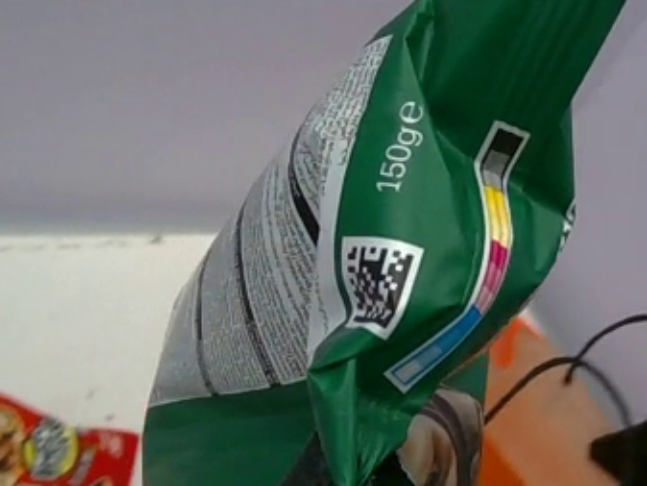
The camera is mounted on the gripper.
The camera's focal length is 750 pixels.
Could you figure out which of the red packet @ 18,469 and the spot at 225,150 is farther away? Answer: The spot at 225,150, I'd say.
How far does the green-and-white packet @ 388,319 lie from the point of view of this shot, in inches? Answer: Around 4.3 in.
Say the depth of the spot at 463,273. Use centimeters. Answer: 11.4 cm or so.
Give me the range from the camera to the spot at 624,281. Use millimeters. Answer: Roughly 882 mm from the viewpoint.
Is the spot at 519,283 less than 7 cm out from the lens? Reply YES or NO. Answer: NO
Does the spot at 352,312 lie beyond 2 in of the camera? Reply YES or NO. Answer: YES
